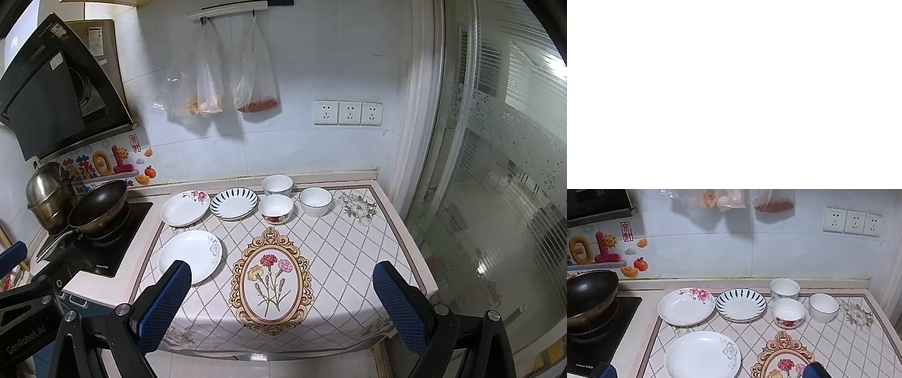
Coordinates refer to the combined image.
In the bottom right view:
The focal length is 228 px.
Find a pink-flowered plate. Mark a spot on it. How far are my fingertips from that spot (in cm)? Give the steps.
Where the fingertips would meet: at (708, 356), depth ~ 13.1 cm
Pink-flowered plate: at (686, 306), depth ~ 82.3 cm
Ahead = object depth - fingertip depth = 82.3 - 13.1 = 69.2 cm
Right of the fingertips ~ -8.0 cm
Down from the fingertips ~ -0.1 cm
Total distance = sqrt(ahead**2 + right**2 + down**2) = sqrt(69.2**2 + (-8.0)**2 + (-0.1)**2) = 69.7 cm
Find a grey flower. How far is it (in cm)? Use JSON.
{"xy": [729, 350], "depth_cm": 62.4}
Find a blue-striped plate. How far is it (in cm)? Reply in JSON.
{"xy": [741, 304], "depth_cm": 80.8}
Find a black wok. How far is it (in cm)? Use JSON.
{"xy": [579, 298], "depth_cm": 77.8}
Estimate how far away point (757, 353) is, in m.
0.624
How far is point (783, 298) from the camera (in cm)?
73.6
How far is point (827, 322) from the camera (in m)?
0.692
